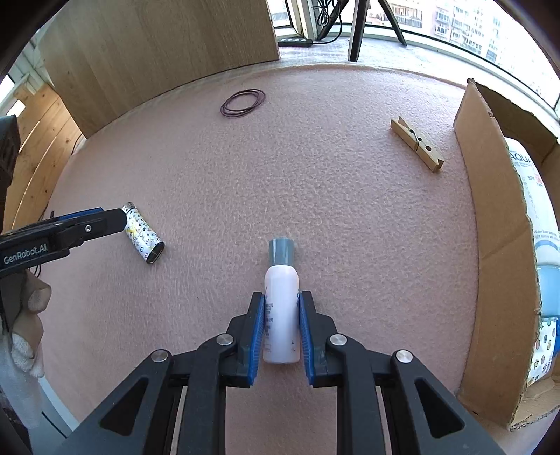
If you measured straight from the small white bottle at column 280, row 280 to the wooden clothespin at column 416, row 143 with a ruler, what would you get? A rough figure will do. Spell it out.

Six inches.

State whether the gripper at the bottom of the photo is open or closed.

Slightly open

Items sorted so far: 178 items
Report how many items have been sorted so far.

178 items

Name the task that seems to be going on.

Picking up small items from a table

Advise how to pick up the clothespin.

Grip it gently across its narrow width and lift it straight up.

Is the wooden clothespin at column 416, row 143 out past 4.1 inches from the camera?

Yes.

